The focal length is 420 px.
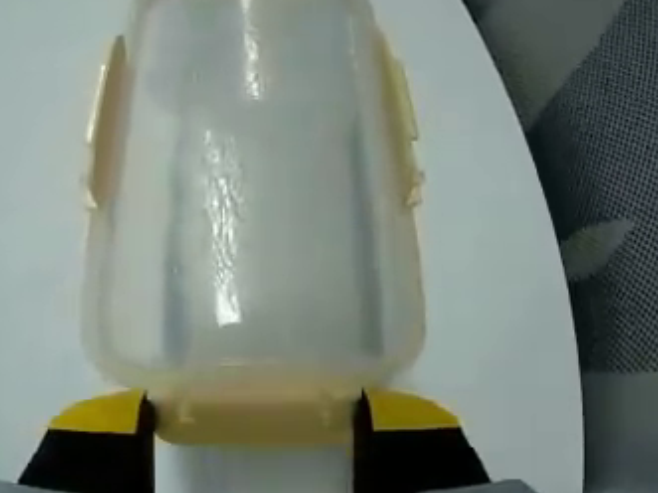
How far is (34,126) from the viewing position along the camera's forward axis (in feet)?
0.753

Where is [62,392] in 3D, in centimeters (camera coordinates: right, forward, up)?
(-14.3, 19.0, -8.6)

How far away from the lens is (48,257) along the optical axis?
0.208 meters

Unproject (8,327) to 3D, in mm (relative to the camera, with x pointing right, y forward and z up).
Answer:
(-186, 194, -55)

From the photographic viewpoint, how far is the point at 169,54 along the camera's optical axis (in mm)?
149

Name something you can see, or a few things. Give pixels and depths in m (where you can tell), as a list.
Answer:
- side latches (102, 124)
- container (253, 193): 0.152 m

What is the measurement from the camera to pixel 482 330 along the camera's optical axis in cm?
22.3

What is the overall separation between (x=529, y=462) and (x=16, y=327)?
310 millimetres

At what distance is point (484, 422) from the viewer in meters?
0.209

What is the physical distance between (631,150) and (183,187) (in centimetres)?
27.0

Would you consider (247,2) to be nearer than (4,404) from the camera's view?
Yes

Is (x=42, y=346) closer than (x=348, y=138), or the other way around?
(x=348, y=138)

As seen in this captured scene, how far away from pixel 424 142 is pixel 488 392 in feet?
0.503

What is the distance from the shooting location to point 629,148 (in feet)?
0.730

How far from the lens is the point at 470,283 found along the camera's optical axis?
0.230m

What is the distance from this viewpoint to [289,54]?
160mm

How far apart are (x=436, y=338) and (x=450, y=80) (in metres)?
0.172

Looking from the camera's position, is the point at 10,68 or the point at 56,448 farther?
the point at 10,68
